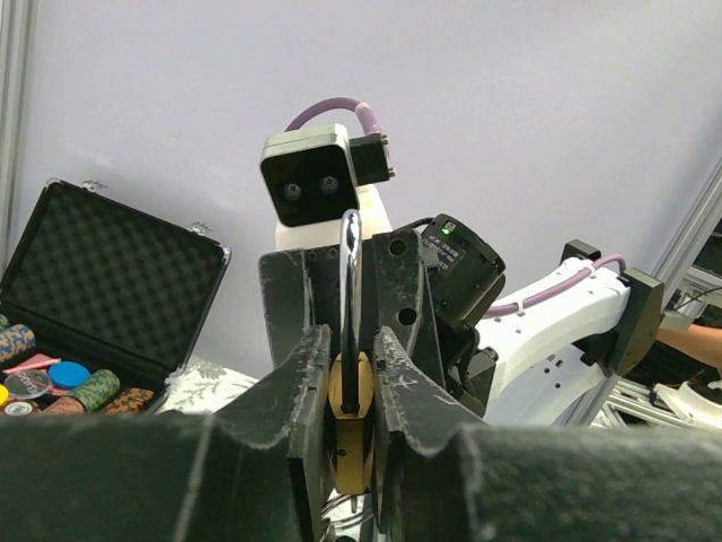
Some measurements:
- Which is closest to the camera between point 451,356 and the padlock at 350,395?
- The padlock at 350,395.
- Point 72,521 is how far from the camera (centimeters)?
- 3.0 cm.
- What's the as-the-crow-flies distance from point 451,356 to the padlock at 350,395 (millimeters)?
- 218 mm.
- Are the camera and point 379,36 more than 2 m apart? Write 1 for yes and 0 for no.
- 0
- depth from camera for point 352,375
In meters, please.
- 0.114 m.
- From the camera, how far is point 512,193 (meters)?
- 0.726 m.
